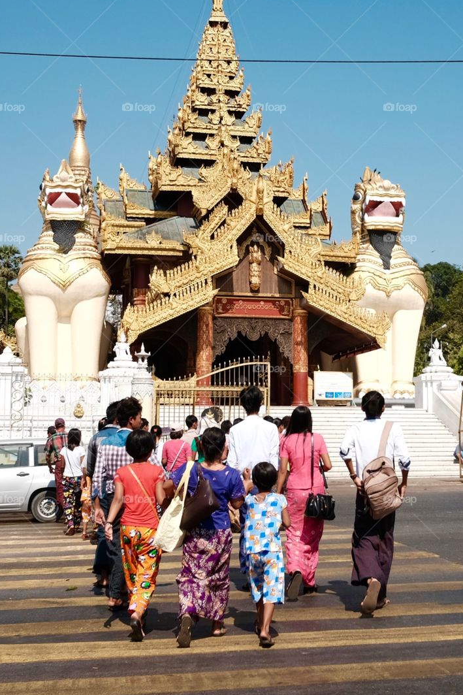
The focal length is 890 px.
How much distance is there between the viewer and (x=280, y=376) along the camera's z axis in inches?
1211

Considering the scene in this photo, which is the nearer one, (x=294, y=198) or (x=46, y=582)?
(x=46, y=582)

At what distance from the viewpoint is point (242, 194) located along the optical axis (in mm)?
27855

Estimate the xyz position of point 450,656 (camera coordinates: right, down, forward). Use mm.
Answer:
(1315, 1850, 5364)

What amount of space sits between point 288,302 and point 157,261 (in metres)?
5.23

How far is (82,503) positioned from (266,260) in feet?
57.9

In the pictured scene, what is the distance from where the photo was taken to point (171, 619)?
6566mm

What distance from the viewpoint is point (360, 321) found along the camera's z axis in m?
27.2

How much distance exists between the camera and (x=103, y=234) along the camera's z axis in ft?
98.3

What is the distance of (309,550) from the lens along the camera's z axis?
23.9 feet

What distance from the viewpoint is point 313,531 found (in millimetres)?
7272

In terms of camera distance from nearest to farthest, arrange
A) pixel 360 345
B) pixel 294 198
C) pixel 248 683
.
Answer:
pixel 248 683 < pixel 360 345 < pixel 294 198

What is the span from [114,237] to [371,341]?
914cm

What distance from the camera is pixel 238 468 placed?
7315 millimetres

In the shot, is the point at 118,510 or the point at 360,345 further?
the point at 360,345

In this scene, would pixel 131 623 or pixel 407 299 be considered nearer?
pixel 131 623

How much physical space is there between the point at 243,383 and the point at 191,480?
21.4m

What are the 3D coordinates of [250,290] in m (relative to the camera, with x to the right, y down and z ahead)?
(0.59, -1.75, 27.39)

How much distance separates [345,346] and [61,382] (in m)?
10.2

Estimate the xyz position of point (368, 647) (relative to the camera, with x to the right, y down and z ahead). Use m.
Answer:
(0.85, 1.87, 5.57)

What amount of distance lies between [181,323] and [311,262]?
4.47 meters

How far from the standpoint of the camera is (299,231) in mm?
31315

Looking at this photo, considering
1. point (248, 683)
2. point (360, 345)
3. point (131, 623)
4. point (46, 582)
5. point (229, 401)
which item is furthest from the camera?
point (360, 345)
